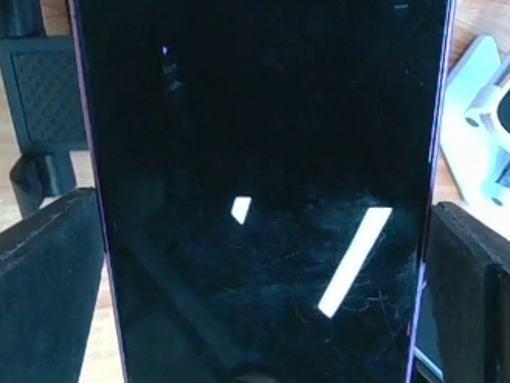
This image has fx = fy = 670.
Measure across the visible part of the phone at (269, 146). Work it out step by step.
Actual size ≈ 6.6 cm
Edges: (92, 146), (434, 146)
Size in the image = 434 - 92 = 342 px
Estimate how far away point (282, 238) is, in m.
0.14
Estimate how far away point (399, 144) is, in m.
0.13
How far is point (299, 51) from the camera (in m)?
0.12
